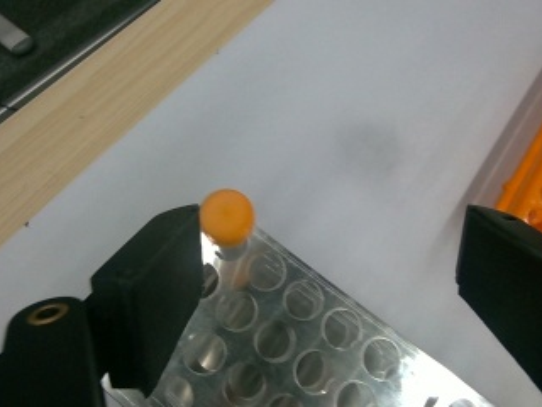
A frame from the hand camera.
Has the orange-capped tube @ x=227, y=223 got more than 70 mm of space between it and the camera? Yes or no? yes
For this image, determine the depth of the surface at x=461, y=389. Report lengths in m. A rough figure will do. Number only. 0.17
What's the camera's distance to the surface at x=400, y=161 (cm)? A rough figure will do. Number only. 29
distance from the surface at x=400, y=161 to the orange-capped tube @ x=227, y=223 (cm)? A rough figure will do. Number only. 20
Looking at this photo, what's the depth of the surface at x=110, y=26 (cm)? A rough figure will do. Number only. 117
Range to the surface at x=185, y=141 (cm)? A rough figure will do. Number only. 29
